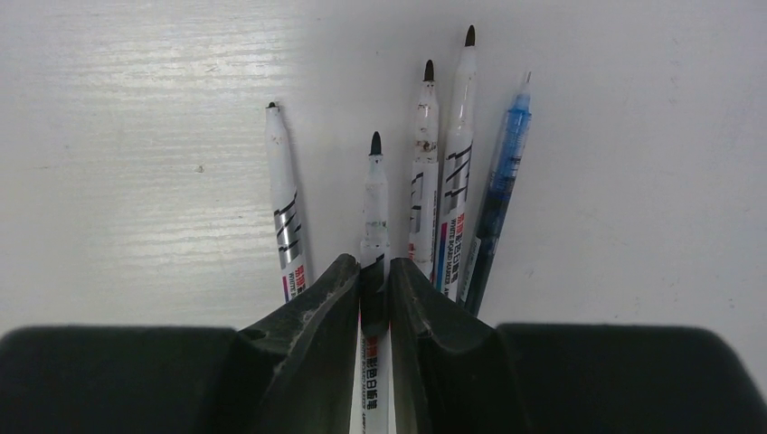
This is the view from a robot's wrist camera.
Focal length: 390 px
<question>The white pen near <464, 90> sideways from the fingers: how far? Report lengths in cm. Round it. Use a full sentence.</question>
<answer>Compared with the fingertips, the white pen near <464, 90> sits off to the side by 3 centimetres right.</answer>
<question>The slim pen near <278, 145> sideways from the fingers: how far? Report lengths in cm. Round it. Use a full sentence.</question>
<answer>Compared with the fingertips, the slim pen near <278, 145> sits off to the side by 4 centimetres left.</answer>
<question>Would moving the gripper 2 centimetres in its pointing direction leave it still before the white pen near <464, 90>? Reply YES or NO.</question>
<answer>YES.</answer>
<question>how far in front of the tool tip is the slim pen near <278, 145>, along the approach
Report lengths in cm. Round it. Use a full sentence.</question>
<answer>For the fingertips to be even with the slim pen near <278, 145>, the arm must advance 3 centimetres.</answer>
